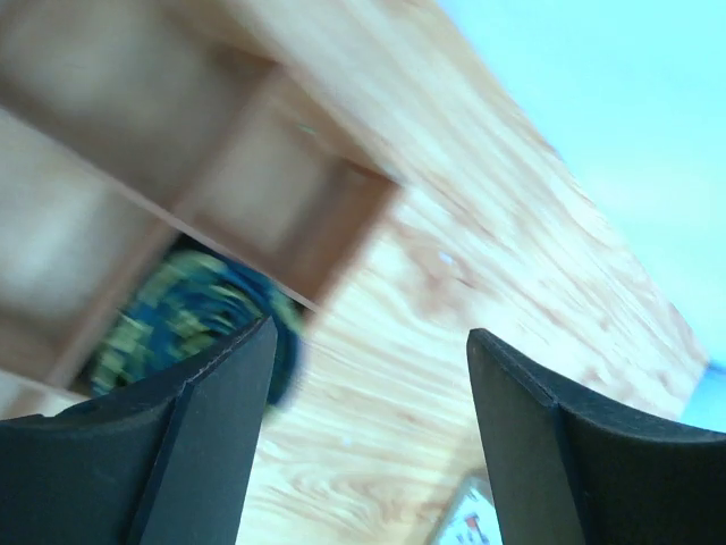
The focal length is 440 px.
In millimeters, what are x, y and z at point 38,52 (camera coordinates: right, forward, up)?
(-137, 181, 92)

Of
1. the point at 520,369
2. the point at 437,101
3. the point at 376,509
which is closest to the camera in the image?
the point at 520,369

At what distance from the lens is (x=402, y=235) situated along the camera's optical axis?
1.035ft

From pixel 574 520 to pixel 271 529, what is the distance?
31.4cm

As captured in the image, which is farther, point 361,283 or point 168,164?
point 361,283

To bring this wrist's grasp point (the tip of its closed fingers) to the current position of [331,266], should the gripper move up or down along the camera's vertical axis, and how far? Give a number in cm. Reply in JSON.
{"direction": "up", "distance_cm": 2.4}

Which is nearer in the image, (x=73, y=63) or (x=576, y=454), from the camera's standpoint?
(x=576, y=454)

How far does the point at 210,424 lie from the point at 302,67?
0.210m

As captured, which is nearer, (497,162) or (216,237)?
(216,237)

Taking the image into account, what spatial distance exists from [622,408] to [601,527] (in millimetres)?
25

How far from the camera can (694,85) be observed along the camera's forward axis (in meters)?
0.239

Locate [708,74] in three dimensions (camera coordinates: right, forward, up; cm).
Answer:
(17.6, 22.8, 10.5)

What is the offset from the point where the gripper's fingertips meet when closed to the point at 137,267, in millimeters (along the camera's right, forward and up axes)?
(-98, 37, 22)

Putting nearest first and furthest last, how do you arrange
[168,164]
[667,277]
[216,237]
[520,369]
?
[520,369] → [168,164] → [216,237] → [667,277]

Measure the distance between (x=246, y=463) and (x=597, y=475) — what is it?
93mm

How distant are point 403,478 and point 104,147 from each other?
34.3cm

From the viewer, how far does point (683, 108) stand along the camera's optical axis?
0.848 feet

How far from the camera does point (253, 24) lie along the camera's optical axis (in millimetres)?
223

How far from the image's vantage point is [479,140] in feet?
1.082

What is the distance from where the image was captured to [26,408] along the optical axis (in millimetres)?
215

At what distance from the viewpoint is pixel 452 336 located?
0.376 meters

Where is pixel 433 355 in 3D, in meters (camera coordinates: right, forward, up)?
(0.053, 0.370, -0.066)

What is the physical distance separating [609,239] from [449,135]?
26.3 cm

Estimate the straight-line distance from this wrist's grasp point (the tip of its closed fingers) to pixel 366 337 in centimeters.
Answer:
17.7

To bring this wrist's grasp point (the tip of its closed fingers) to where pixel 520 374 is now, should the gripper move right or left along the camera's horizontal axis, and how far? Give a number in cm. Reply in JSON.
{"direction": "right", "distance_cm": 3.4}

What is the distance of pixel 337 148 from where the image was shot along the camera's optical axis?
0.265 metres

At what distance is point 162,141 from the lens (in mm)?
215
